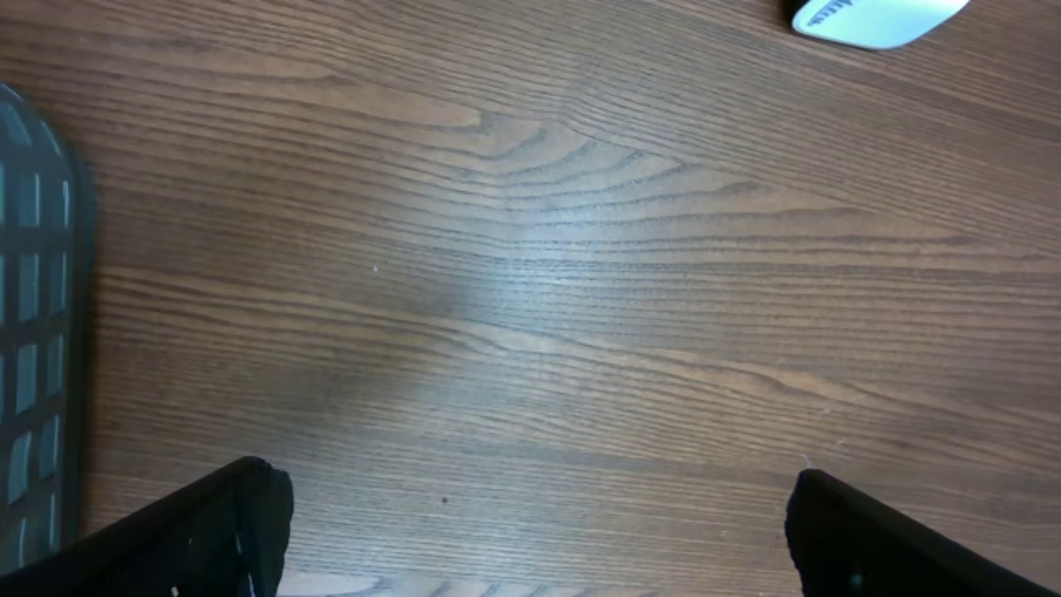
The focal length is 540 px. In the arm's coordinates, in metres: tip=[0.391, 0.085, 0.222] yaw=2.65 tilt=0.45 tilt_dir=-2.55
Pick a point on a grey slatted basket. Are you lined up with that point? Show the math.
Grey slatted basket: pixel (45, 184)
Going straight down, the gripper lands at: (445, 331)
Error right in the image ≈ -0.168 m
Error up in the image ≈ 0.071 m
Image right, in the arm's axes = (cos(yaw), sin(yaw)) = (cos(2.65), sin(2.65)) = (-0.882, 0.472)
Image up, in the arm's axes = (-sin(yaw), cos(yaw)) = (-0.472, -0.882)
Move = error right × image right + error up × image up = -0.168 × (-0.882, 0.472) + 0.071 × (-0.472, -0.882) = (0.115, -0.142) m
Goal = tip + move = (0.391, 0.085) + (0.115, -0.142) = (0.506, -0.057) m
Distance to move = √(0.115² + (-0.142)²) = 0.183 m
Lined up (within 0.02 m)? 0.183 ≥ 0.02, so no
